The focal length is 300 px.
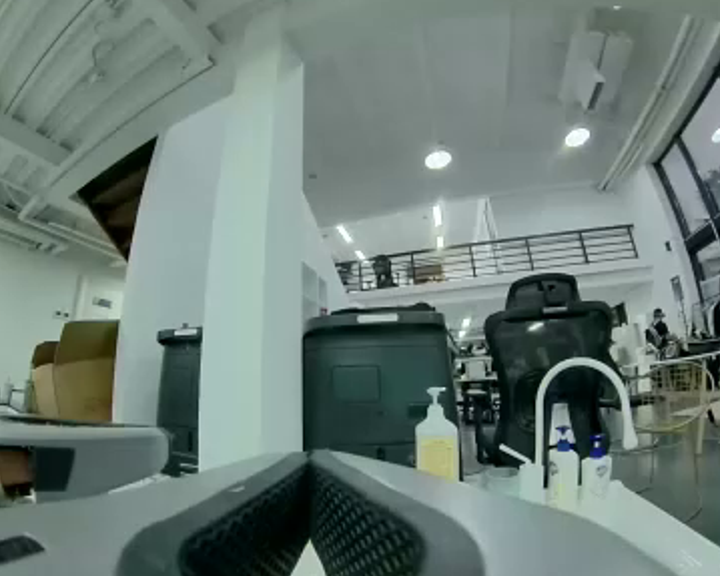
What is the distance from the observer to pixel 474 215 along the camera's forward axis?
6049 mm

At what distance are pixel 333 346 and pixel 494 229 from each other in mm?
5773

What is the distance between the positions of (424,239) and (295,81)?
17.669 ft

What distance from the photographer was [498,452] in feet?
3.531

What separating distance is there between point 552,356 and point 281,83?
1499 mm

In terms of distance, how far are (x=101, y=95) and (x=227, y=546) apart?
249.8 centimetres

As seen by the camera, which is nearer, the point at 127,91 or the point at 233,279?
the point at 233,279

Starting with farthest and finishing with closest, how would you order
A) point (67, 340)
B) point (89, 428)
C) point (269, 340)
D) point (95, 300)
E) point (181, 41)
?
point (95, 300), point (181, 41), point (67, 340), point (269, 340), point (89, 428)

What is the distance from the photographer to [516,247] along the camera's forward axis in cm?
569.2

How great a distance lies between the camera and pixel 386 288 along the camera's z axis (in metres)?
6.251

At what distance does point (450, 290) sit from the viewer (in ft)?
19.347

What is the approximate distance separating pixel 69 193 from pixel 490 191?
6.646 meters

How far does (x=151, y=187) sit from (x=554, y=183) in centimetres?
687.5

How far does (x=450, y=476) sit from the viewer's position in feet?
2.000

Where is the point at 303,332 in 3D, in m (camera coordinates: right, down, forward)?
(-0.189, 0.150, 1.002)

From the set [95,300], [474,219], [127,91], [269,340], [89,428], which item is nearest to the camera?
[89,428]

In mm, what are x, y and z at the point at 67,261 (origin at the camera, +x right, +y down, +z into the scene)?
(-3634, -379, 2765)

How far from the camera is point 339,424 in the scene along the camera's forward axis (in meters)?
0.917

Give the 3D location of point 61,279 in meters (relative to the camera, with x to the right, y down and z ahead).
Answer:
(-3.646, -0.146, 2.678)

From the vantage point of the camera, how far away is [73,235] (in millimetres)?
2519

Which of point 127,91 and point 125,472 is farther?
point 127,91

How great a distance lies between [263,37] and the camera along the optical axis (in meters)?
1.148

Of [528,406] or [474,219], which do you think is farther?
[474,219]
